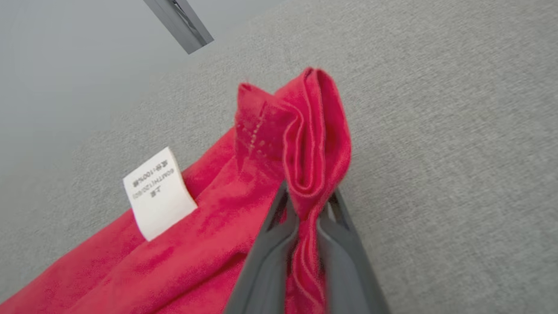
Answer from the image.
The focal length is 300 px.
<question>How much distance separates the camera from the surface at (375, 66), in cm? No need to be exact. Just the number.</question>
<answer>19</answer>
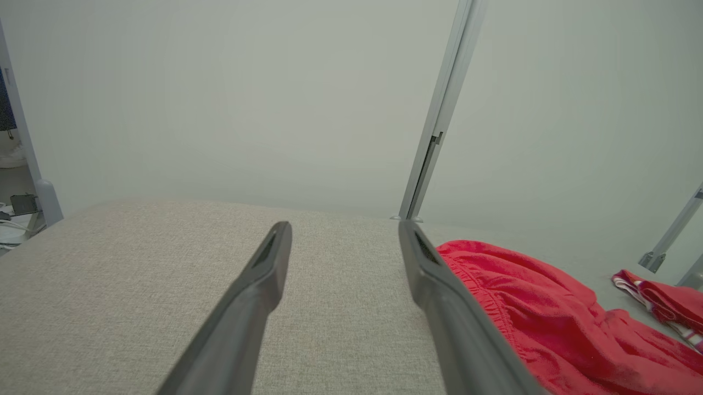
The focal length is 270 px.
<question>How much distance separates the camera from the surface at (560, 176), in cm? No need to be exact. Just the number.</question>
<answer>81</answer>
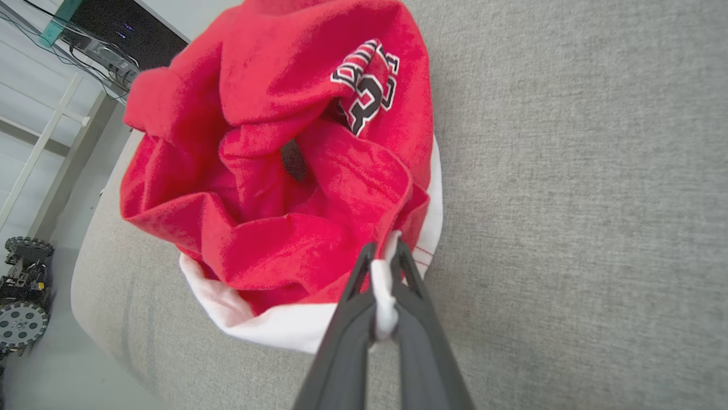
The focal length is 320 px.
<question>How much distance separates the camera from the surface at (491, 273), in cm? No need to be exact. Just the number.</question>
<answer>12</answer>
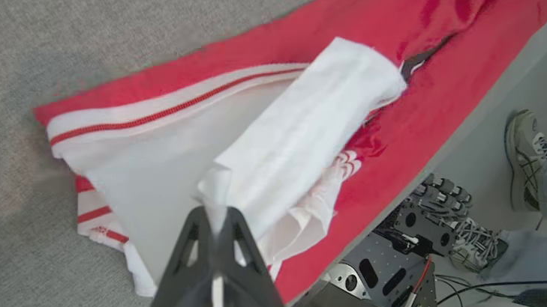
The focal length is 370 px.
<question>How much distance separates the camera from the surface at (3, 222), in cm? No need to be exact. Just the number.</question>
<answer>15</answer>
